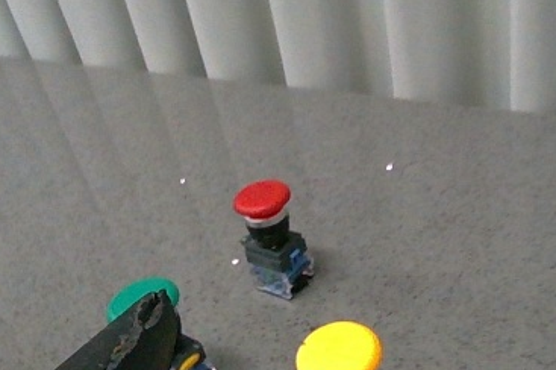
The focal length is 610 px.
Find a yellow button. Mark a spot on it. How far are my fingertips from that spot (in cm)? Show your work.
Where the fingertips would meet: at (397, 306), depth ≈ 10.0 cm
Yellow button: at (338, 357), depth ≈ 27.4 cm
Forward = object depth - fingertip depth = 27.4 - 10.0 = 17.4 cm
Right of the fingertips ≈ -1.3 cm
Down from the fingertips ≈ 6.2 cm
Straight-line distance = √(forward² + right² + down²) = √(17.4² + (-1.3)² + 6.2²) = 18.5 cm
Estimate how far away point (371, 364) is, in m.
0.268
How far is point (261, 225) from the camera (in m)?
0.406
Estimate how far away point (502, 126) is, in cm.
62.3
